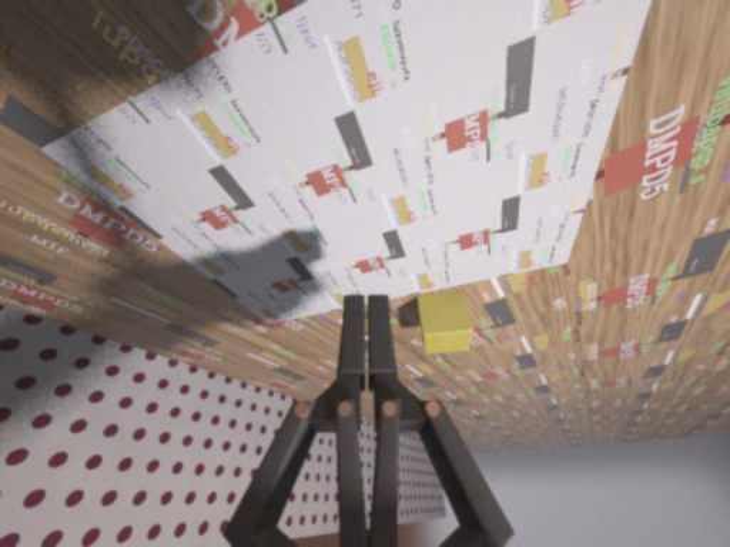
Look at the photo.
Input: Tell me if the cube @ 444,322 is beyond 0.4 metres from the camera.
Output: No.
Input: What depth would a depth sensor at the camera report for pixel 723,205 in meters? Roughly is fine.
Output: 0.18
Input: So how far is pixel 107,402 from the cube @ 444,322 in meters? Roughly is fine.
Output: 0.53
Input: Is the camera more than 0.2 metres away from pixel 107,402?
Output: Yes.
Input: Please tell me the depth of pixel 511,245 as seen from the camera. [meters] Roughly is fine.
Output: 0.21
